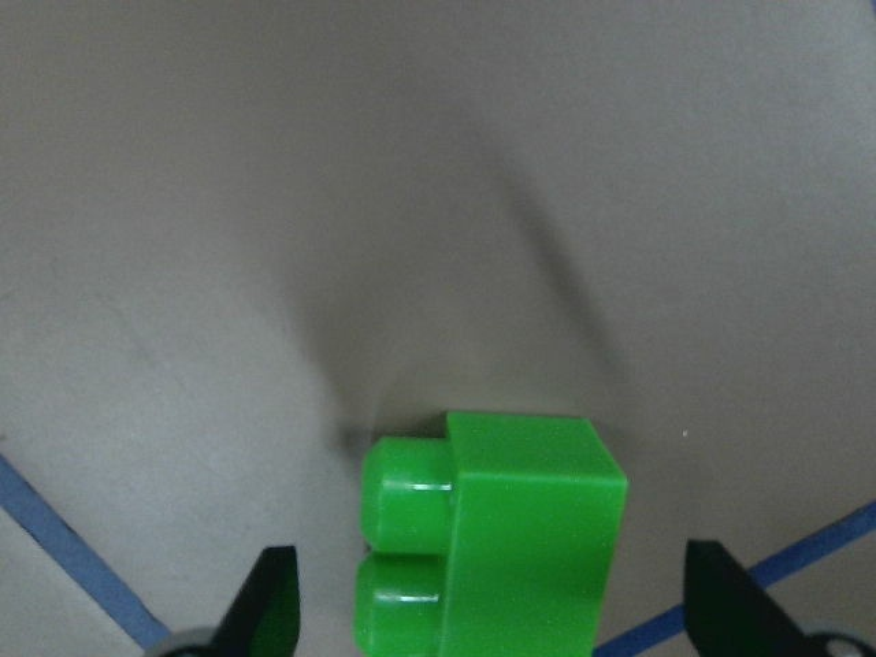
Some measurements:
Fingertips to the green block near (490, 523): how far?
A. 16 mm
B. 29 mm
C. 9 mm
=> B. 29 mm
